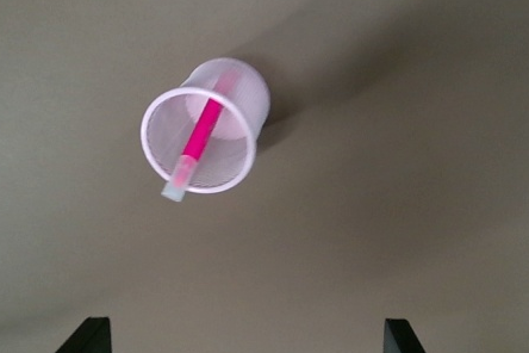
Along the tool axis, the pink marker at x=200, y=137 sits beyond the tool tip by 18.0 centimeters.
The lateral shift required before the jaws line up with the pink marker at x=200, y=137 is 4.7 centimeters to the left.
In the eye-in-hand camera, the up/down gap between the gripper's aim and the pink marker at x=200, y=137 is 5.9 centimeters up.
